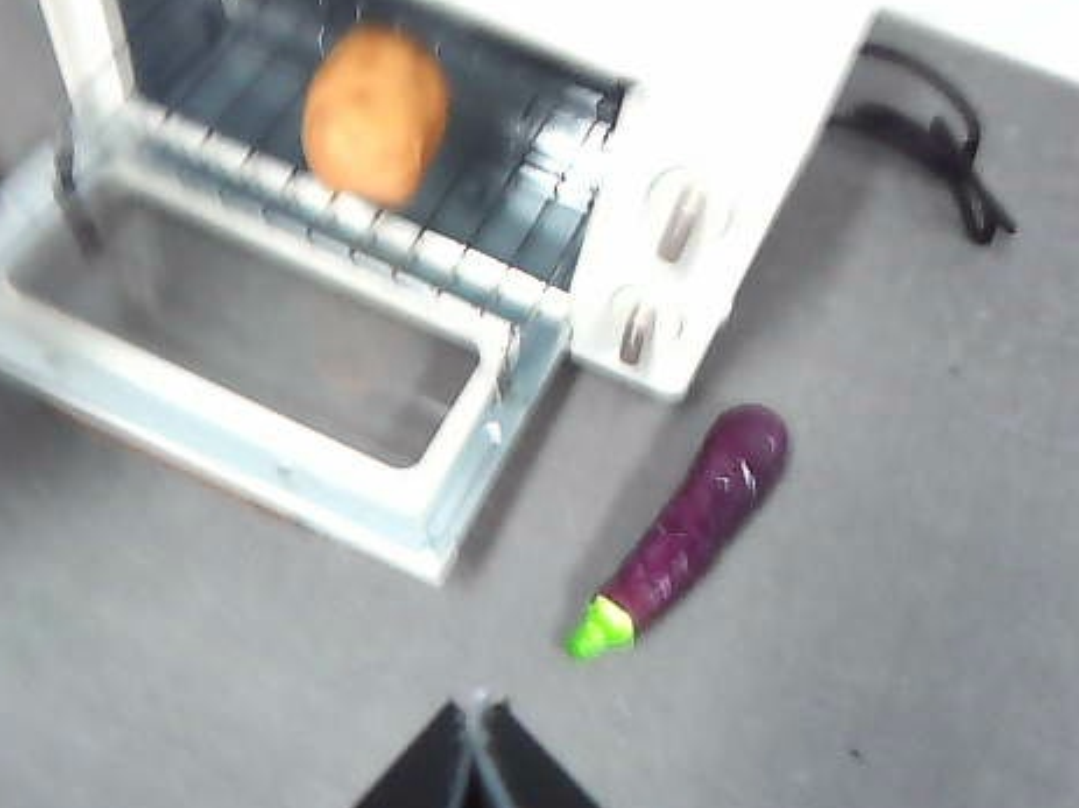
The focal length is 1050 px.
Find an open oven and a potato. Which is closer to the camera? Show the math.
Open oven: at (718, 131), depth ≈ 40.5 cm
Potato: at (376, 112), depth ≈ 46.6 cm
Compare the depths: 40.5 < 46.6
Answer: open oven
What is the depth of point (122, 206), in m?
0.593
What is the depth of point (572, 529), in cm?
54.1
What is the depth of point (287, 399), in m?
0.554
